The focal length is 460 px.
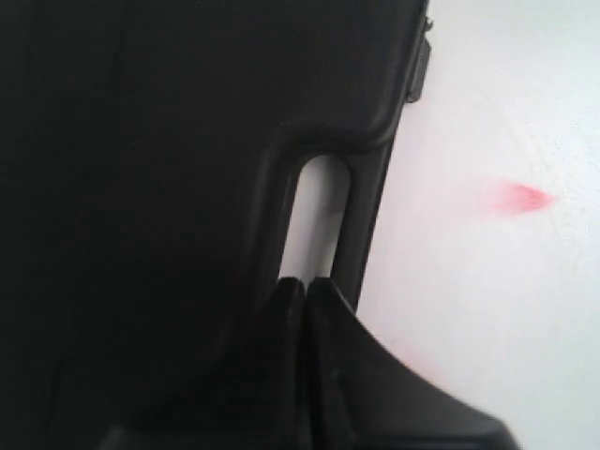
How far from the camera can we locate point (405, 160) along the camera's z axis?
0.23m

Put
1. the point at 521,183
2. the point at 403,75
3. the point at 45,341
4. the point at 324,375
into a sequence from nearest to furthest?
1. the point at 324,375
2. the point at 403,75
3. the point at 45,341
4. the point at 521,183

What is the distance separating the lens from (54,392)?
0.20 metres

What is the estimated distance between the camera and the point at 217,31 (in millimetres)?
181

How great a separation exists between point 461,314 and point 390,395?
0.17 m

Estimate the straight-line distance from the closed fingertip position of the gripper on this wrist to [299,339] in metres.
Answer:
0.03

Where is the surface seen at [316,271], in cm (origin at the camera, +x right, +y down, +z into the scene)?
(0.9, 3.3, 23.2)

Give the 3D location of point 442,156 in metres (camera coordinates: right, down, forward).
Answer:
(0.069, -0.024, 0.222)

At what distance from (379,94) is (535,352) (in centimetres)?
14.4

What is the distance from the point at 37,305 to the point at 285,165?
0.12m

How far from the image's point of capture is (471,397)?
0.732 ft

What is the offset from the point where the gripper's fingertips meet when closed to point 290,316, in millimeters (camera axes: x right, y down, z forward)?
(-3, -11, -27)

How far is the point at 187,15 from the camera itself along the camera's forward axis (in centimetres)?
18.3

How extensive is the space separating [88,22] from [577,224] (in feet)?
0.75

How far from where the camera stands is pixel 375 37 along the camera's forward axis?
0.17 meters

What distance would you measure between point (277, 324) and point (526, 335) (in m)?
0.17

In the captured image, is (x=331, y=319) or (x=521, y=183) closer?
(x=331, y=319)

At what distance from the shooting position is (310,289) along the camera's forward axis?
0.351 feet

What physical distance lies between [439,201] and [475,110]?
1.80 inches

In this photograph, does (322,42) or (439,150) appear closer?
(322,42)

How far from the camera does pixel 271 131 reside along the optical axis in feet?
0.58

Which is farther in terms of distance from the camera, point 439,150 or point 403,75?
point 439,150

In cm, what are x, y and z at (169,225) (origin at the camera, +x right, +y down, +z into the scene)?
(-5.2, 0.8, 18.5)

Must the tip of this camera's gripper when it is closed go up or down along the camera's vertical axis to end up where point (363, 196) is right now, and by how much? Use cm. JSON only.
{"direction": "up", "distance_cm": 3.8}

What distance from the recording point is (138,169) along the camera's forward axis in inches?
7.36

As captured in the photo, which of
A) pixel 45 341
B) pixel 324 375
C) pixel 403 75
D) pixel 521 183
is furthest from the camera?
pixel 521 183

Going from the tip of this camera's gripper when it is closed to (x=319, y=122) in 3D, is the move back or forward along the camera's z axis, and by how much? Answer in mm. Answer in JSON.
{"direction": "forward", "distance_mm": 55}
